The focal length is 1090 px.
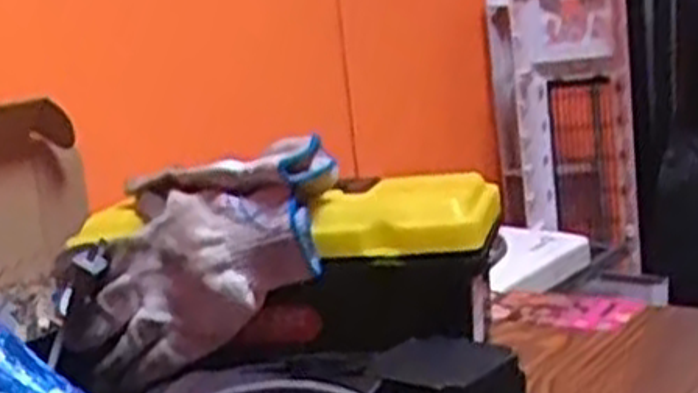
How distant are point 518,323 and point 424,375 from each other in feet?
0.747

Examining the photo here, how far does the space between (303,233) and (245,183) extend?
0.050 meters

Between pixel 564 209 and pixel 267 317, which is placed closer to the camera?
pixel 267 317

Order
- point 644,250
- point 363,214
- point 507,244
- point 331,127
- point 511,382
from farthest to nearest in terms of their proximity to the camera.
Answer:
point 331,127
point 644,250
point 507,244
point 363,214
point 511,382

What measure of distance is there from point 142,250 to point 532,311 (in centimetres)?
30.1

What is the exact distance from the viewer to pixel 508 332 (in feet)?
2.624

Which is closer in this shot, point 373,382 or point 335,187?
point 373,382

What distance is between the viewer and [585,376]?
68.9 centimetres

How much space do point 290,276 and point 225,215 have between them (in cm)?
6.3

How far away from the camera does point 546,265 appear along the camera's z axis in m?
1.216

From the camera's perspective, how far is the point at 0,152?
3.020 feet

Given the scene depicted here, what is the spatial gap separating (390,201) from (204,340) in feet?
0.500

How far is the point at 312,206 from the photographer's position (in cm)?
71.8

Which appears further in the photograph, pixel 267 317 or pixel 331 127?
pixel 331 127

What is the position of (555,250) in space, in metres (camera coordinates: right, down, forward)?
(0.224, 0.059, 1.189)

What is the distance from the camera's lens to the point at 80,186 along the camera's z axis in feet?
3.131

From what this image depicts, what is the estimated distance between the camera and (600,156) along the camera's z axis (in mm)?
1409

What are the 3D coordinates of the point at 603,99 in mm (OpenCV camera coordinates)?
(306, -117, 1323)

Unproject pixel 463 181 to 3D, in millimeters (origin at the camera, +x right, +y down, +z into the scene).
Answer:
(74, -10, 711)

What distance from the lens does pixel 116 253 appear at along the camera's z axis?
0.739 m

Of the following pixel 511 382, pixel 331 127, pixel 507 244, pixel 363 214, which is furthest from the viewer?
pixel 331 127

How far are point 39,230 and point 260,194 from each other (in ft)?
1.139

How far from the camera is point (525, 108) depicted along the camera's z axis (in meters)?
1.415
